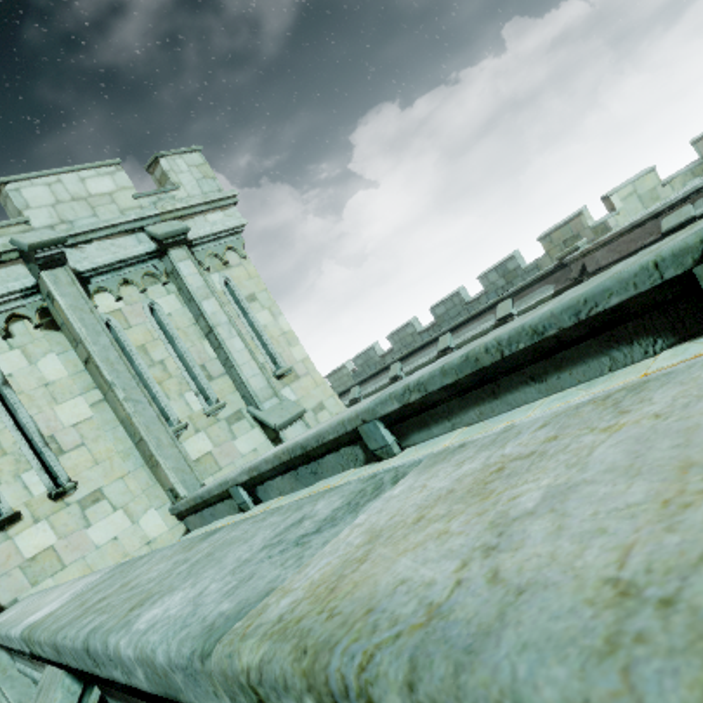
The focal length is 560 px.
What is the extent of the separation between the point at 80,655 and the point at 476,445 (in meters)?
1.71

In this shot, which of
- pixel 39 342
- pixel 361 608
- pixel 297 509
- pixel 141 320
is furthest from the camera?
pixel 141 320

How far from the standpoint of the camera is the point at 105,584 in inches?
123

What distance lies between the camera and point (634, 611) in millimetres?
454

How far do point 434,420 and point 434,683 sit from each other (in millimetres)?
4485

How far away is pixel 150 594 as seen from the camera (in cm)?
189

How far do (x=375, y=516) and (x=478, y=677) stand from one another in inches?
28.0

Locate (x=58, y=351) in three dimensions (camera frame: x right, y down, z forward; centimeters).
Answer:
(-525, 5, 981)

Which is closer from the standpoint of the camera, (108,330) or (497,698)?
(497,698)

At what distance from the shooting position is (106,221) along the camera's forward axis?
11.0m

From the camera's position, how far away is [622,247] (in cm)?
1803

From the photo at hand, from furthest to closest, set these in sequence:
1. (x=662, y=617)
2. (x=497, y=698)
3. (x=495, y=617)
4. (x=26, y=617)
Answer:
(x=26, y=617)
(x=495, y=617)
(x=497, y=698)
(x=662, y=617)

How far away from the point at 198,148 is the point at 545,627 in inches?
555

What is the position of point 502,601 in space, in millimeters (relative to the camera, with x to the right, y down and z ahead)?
(164, 274, 581)

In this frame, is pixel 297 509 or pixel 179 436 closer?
pixel 297 509

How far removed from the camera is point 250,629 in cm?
94

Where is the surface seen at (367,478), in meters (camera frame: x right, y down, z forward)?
(0.05, 0.40, 1.68)

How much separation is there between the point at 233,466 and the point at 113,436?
2.32m

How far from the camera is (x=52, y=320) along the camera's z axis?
393 inches

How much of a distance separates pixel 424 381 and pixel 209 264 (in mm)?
8845

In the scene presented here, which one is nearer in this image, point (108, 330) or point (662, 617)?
point (662, 617)

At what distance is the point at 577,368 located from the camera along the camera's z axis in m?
3.94

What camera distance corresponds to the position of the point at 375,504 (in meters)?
1.31
